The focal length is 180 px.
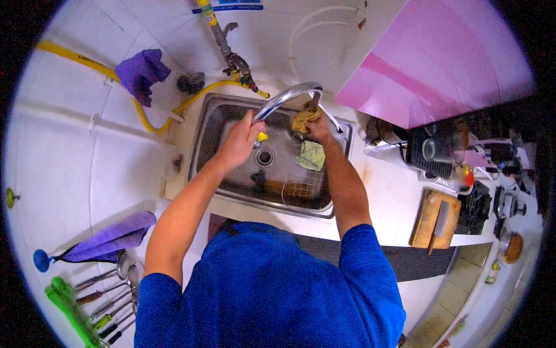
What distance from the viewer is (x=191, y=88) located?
67.3 cm

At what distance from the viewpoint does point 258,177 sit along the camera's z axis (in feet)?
3.007

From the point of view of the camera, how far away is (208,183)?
1.142 feet

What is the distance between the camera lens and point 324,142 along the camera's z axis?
0.556 m

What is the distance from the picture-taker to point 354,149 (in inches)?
28.06

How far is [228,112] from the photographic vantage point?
76.8 cm

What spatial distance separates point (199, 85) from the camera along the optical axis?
675 mm

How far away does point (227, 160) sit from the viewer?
1.195 feet

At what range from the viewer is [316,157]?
2.621 feet
